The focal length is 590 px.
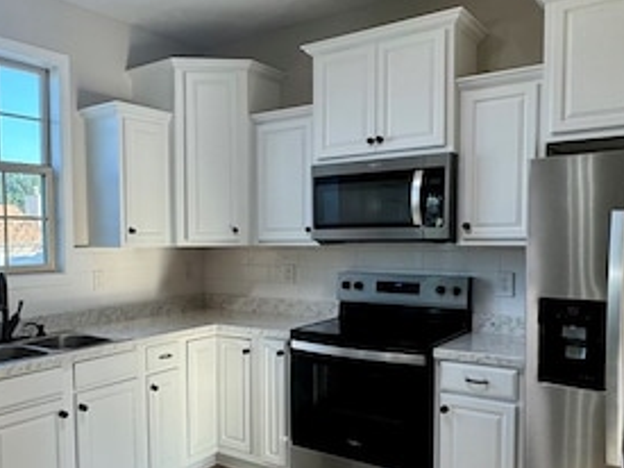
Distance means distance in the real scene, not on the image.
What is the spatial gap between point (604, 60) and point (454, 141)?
69cm

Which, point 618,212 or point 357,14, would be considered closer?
point 618,212

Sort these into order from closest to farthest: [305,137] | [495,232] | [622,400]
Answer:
[622,400] < [495,232] < [305,137]

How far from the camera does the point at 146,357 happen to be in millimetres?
3029

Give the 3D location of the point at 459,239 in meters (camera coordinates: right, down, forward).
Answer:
(0.69, 0.04, 3.04)

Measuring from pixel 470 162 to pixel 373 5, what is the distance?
1265 mm

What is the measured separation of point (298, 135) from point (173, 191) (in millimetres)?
822

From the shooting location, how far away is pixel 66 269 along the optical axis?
322 centimetres

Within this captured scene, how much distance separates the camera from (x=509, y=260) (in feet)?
10.6

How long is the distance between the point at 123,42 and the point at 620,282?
300 centimetres

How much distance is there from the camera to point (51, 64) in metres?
3.20

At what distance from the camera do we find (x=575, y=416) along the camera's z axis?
2.34 meters

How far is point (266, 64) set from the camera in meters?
4.05

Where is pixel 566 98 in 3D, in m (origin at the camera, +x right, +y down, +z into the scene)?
(1.00, -0.54, 2.66)

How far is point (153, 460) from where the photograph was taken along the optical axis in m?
3.05

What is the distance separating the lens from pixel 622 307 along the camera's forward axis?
7.31 feet

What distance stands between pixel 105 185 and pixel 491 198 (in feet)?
6.73

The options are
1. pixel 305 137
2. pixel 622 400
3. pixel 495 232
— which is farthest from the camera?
pixel 305 137

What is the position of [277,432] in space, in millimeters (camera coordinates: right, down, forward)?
(-215, 1128, 3275)

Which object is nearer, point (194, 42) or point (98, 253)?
point (98, 253)

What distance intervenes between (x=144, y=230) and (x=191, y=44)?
154 centimetres

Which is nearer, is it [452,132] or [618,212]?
[618,212]

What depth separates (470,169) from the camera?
9.94ft
